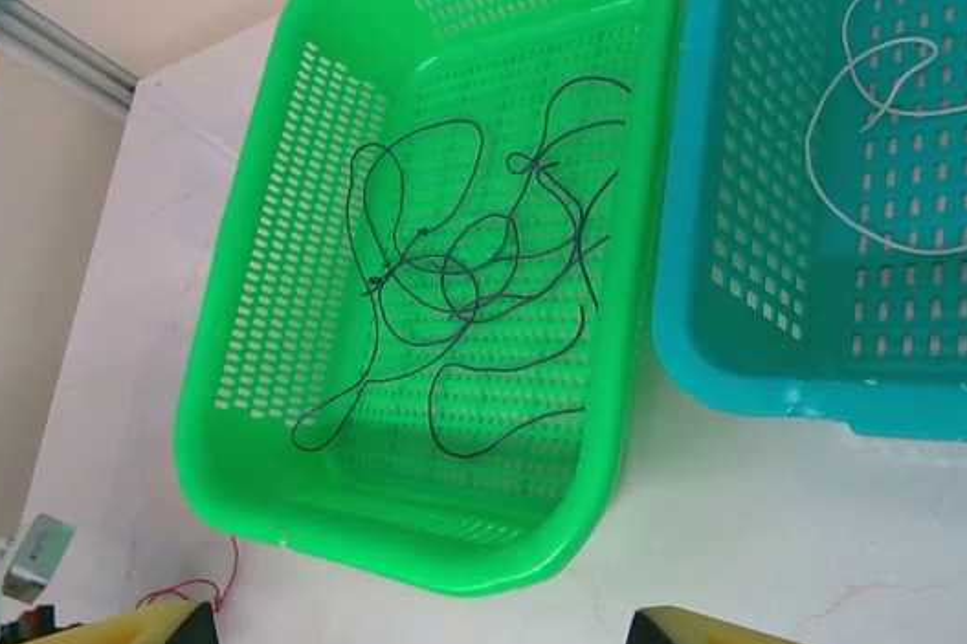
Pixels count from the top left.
(1) If someone blew on the teal basket at pixel <745, 215> from the side facing away from the middle of the photo, which way would it drift in the image, left or right?
(1) right
(2) left
Solution: 2
(2) From which side should air be blown at the teal basket at pixel <745, 215> to move it away from the photo's middle, right or left?
(1) left
(2) right
Solution: 1
